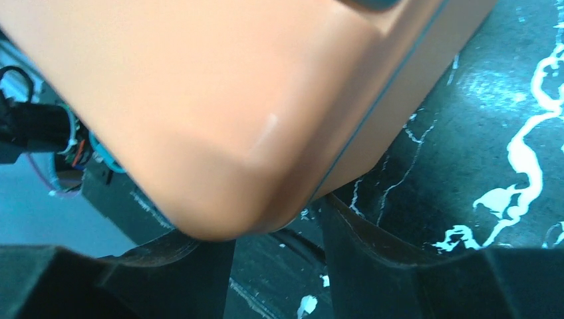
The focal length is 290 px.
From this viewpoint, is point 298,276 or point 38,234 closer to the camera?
point 298,276

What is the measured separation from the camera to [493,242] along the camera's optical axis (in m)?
0.17

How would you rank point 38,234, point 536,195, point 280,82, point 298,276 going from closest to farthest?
point 280,82 → point 536,195 → point 298,276 → point 38,234

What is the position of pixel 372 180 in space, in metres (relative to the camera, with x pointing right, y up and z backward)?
(0.063, -0.013, -0.203)

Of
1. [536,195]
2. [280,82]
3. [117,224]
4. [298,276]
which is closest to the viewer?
[280,82]

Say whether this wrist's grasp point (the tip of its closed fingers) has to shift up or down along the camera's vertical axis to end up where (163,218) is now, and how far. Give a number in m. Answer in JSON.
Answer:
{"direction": "down", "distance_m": 0.043}

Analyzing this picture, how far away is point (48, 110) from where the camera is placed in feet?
1.14

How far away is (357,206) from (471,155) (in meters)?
0.08

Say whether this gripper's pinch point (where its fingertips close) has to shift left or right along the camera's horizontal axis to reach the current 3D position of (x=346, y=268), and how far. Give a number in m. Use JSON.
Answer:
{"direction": "right", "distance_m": 0.022}

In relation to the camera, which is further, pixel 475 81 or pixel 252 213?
pixel 475 81

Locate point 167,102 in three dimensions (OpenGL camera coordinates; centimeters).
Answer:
(-3.5, 1.8, -8.7)

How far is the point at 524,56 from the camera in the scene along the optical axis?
0.519 ft

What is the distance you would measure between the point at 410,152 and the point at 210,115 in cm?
15.1

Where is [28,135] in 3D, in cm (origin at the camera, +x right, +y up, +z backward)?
(-29.1, 3.1, -32.7)

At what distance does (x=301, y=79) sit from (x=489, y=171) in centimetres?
15.4

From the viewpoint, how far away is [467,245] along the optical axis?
0.18 metres

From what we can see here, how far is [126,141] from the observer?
0.09 metres

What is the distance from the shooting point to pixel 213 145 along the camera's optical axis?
0.08m

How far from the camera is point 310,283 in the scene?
9.29 inches

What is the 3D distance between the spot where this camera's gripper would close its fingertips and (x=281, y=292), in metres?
0.14

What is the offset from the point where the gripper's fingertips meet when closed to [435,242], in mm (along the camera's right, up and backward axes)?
(102, -33, -37)

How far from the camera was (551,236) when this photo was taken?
15.8cm

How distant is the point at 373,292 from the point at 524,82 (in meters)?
0.17

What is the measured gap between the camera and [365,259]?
0.07m

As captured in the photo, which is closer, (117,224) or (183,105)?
(183,105)
